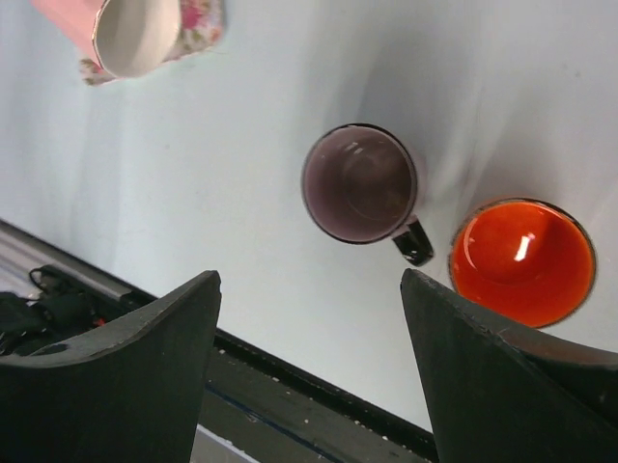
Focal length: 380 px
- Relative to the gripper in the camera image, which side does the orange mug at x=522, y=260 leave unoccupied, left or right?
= left
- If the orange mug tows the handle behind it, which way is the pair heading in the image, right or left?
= right
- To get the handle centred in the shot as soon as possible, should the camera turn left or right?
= right
